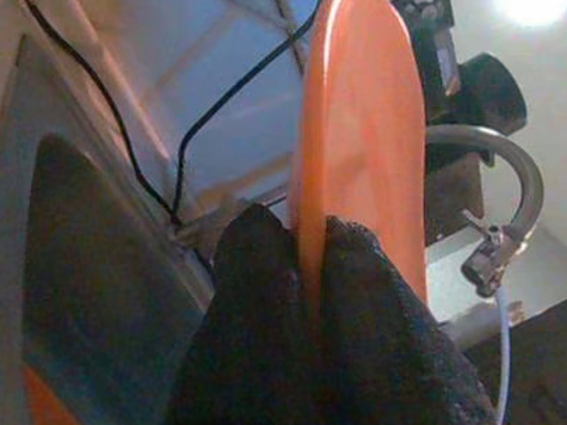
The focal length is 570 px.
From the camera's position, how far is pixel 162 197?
58.9 cm

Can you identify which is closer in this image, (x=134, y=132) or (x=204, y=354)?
(x=204, y=354)

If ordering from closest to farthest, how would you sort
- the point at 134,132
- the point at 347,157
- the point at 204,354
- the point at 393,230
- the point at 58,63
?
1. the point at 204,354
2. the point at 347,157
3. the point at 393,230
4. the point at 58,63
5. the point at 134,132

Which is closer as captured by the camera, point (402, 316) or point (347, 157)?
point (402, 316)

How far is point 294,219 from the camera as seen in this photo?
90mm

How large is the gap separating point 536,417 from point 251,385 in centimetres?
71.2

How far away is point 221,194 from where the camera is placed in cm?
62.5

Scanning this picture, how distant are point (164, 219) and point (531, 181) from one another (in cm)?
34.8

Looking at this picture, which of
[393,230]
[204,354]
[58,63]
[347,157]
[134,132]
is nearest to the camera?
[204,354]

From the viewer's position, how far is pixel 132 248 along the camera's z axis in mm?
509

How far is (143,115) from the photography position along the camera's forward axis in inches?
21.34

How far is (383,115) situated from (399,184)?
2.9 centimetres

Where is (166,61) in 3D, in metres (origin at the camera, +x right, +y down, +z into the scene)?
(-0.110, -0.141, 0.519)

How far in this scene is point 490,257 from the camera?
0.449m

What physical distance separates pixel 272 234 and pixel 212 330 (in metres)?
0.020

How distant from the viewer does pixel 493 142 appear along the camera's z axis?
52.7 cm

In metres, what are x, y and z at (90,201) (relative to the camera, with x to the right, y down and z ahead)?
(-0.160, -0.008, 0.458)

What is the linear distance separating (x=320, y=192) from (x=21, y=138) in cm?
26.5

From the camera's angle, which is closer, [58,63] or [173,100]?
[58,63]

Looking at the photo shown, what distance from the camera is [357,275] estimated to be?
3.02 inches

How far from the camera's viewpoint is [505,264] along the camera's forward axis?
454 mm

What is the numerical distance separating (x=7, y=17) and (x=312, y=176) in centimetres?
37.0

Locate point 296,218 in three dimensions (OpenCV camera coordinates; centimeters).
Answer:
(0.2, 0.1, 9.0)
